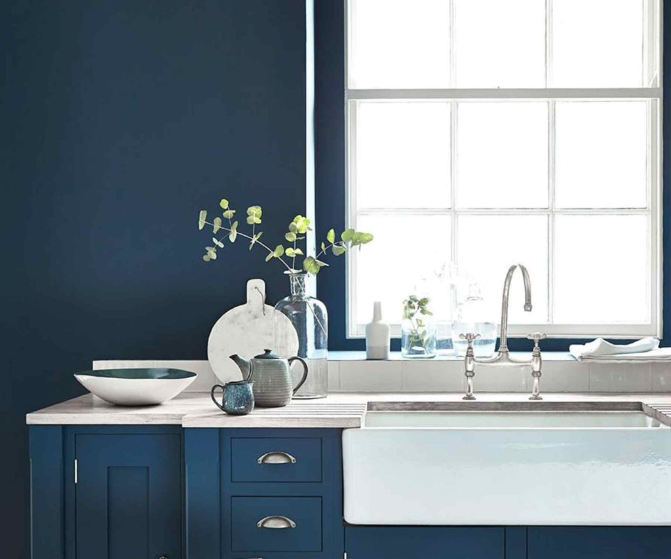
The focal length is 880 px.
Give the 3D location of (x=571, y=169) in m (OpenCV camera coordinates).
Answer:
(0.97, -0.45, 3.62)

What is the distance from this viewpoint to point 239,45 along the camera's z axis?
328cm

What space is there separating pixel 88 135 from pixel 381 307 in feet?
4.19

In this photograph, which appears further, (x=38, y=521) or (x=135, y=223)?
(x=135, y=223)

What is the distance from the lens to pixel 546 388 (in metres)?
3.23

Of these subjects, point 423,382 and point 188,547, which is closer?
point 188,547

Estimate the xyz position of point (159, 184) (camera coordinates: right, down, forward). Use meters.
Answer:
(-0.66, -0.36, 3.29)

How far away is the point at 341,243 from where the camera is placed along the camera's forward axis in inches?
132

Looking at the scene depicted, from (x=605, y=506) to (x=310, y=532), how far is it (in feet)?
2.86

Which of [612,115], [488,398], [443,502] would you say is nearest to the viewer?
[443,502]

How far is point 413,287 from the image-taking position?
3.55 meters

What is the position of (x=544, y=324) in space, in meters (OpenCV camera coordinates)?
(0.86, 0.18, 3.61)

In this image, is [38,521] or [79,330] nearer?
[38,521]

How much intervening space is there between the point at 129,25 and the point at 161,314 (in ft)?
3.56

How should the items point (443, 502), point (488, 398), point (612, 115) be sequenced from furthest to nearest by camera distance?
1. point (612, 115)
2. point (488, 398)
3. point (443, 502)

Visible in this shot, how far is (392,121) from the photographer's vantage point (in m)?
3.67

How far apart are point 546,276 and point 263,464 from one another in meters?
1.56

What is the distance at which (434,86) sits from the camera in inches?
144

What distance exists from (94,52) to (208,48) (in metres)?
0.43

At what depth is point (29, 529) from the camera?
3.34 meters

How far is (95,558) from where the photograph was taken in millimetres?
2738

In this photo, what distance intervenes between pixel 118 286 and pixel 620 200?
205 cm

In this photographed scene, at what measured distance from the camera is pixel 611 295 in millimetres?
3619
